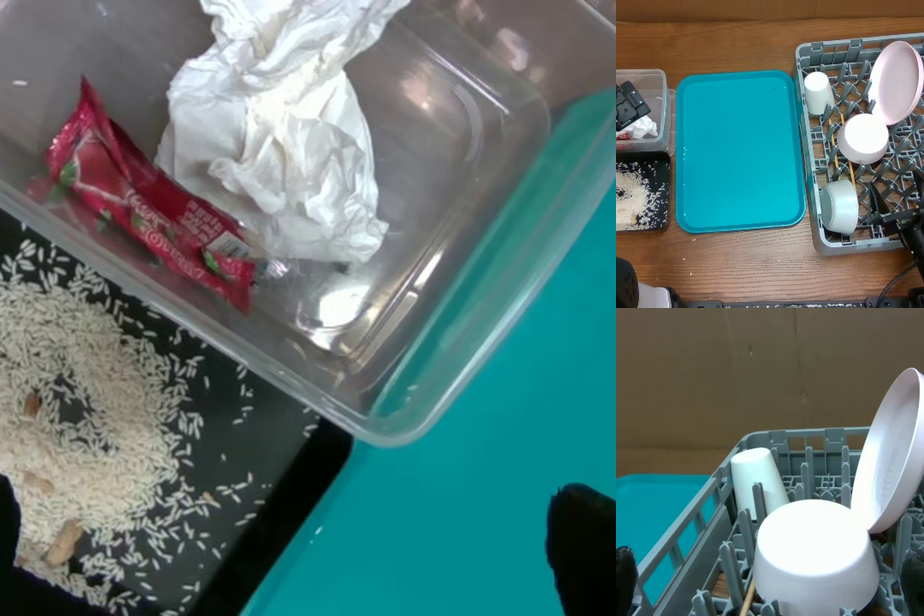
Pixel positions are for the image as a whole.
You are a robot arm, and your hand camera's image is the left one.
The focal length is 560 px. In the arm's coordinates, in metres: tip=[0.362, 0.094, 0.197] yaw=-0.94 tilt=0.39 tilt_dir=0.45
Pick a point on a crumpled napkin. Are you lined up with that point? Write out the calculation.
Crumpled napkin: pixel (276, 127)
Going straight down, the gripper lands at: (261, 385)
Error right in the picture ≈ 0.007 m
Error up in the picture ≈ 0.104 m
Picture right, in the arm's axes = (cos(yaw), sin(yaw)) = (cos(-0.94), sin(-0.94)) = (0.590, -0.808)
Picture up, in the arm's axes = (-sin(yaw), cos(yaw)) = (0.808, 0.590)
Move = error right * picture right + error up * picture up = 0.007 * (0.590, -0.808) + 0.104 * (0.808, 0.590) = (0.088, 0.056) m
Goal = tip + move = (0.362, 0.094) + (0.088, 0.056) = (0.450, 0.150) m
Distance to move = sqrt(0.088^2 + 0.056^2) = 0.104 m
Lined up (within 0.02 m)? 0.104 >= 0.02, so no
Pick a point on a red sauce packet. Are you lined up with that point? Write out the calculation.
Red sauce packet: pixel (148, 195)
Going straight down, the gripper lands at: (261, 385)
Error right in the picture ≈ -0.047 m
Error up in the picture ≈ 0.071 m
Picture right, in the arm's axes = (cos(yaw), sin(yaw)) = (cos(-0.94), sin(-0.94)) = (0.590, -0.808)
Picture up, in the arm's axes = (-sin(yaw), cos(yaw)) = (0.808, 0.590)
Move = error right * picture right + error up * picture up = -0.047 * (0.590, -0.808) + 0.071 * (0.808, 0.590) = (0.030, 0.080) m
Goal = tip + move = (0.362, 0.094) + (0.030, 0.080) = (0.392, 0.174) m
Distance to move = sqrt(0.030^2 + 0.080^2) = 0.085 m
Lined up (within 0.02 m)? 0.085 >= 0.02, so no
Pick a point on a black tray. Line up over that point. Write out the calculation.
Black tray: pixel (301, 496)
Going straight down, the gripper lands at: (261, 385)
Error right in the picture ≈ 0.026 m
Error up in the picture ≈ -0.080 m
Picture right, in the arm's axes = (cos(yaw), sin(yaw)) = (cos(-0.94), sin(-0.94)) = (0.590, -0.808)
Picture up, in the arm's axes = (-sin(yaw), cos(yaw)) = (0.808, 0.590)
Move = error right * picture right + error up * picture up = 0.026 * (0.590, -0.808) + (-0.080) * (0.808, 0.590) = (-0.049, -0.068) m
Goal = tip + move = (0.362, 0.094) + (-0.049, -0.068) = (0.313, 0.026) m
Distance to move = sqrt((-0.049)^2 + (-0.068)^2) = 0.084 m
Lined up to begin with (within 0.02 m)? 0.084 >= 0.02, so no
